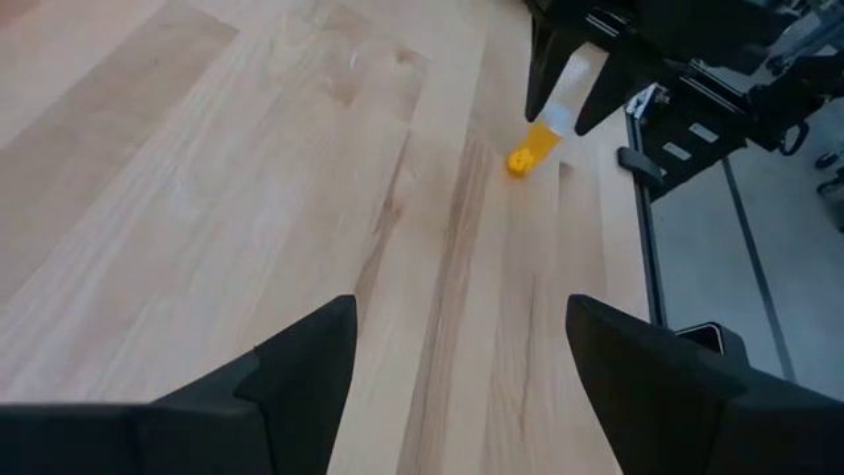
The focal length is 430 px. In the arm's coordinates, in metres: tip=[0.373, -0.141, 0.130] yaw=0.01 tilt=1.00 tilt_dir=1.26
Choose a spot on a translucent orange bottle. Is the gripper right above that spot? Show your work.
Translucent orange bottle: pixel (551, 126)
Spot straight below the gripper: (329, 412)
Error right in the image: about 0.124 m
Error up in the image: about 0.198 m
Image right, in the arm's axes = (cos(yaw), sin(yaw)) = (cos(0.01), sin(0.01)) = (1.000, 0.010)
Image up, in the arm's axes = (-sin(yaw), cos(yaw)) = (-0.010, 1.000)
Move = error right * image right + error up * image up = 0.124 * (1.000, 0.010) + 0.198 * (-0.010, 1.000) = (0.122, 0.199) m
Goal = tip + move = (0.373, -0.141) + (0.122, 0.199) = (0.495, 0.058) m
Length of the move = sqrt(0.122^2 + 0.199^2) = 0.233 m
Lined up (within 0.02 m)? 0.233 >= 0.02, so no
